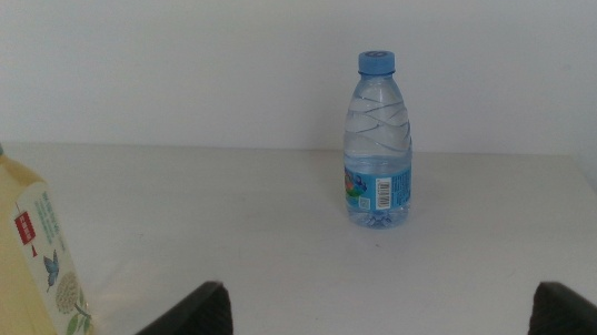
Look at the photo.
What is the distance that the fingertips are from the yellow bottle at x=32, y=281? Write numbers in words.
Answer:
Twenty-seven centimetres
